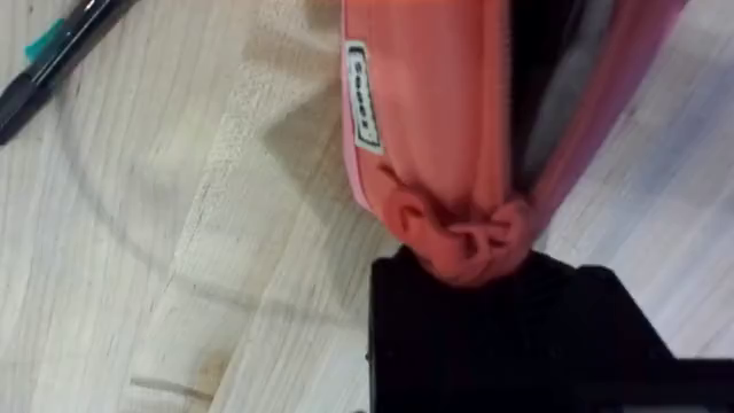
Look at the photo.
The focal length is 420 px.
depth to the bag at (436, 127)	0.123 metres
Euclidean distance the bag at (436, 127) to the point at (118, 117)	0.137 metres
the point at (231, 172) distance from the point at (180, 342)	0.101 metres
